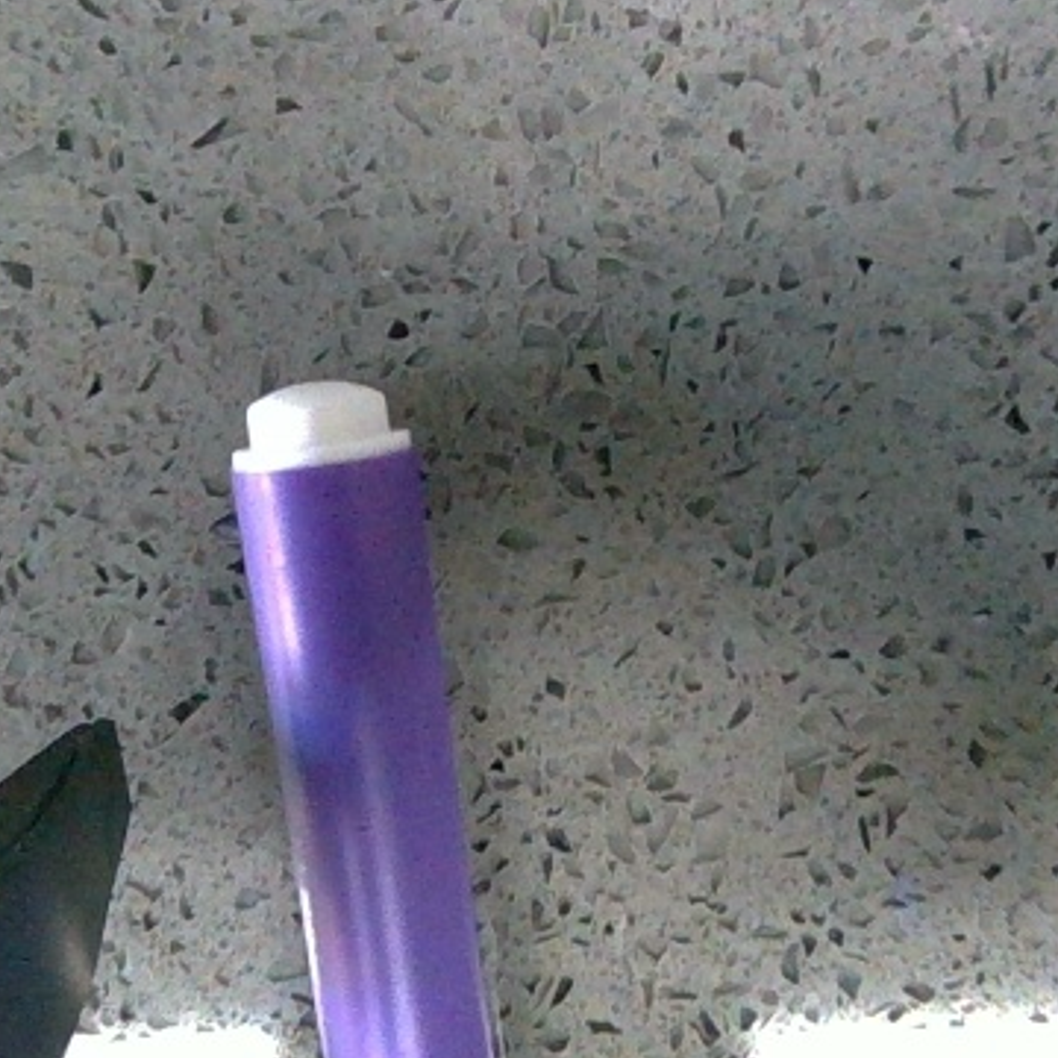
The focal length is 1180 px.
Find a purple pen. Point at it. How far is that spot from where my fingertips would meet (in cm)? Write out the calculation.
Where the fingertips would meet: pixel (581, 771), depth: about 10.2 cm
Purple pen: pixel (324, 477), depth: about 9.4 cm
Forward = object depth - fingertip depth = 9.4 - 10.2 = -0.8 cm
Right of the fingertips: about -2.1 cm
Down from the fingertips: about -2.5 cm
Straight-line distance = sqrt(forward^2 + right^2 + down^2) = sqrt((-0.8)^2 + (-2.1)^2 + (-2.5)^2) = 3.4 cm
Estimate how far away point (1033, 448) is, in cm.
10.3
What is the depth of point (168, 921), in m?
0.11
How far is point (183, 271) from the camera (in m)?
0.10
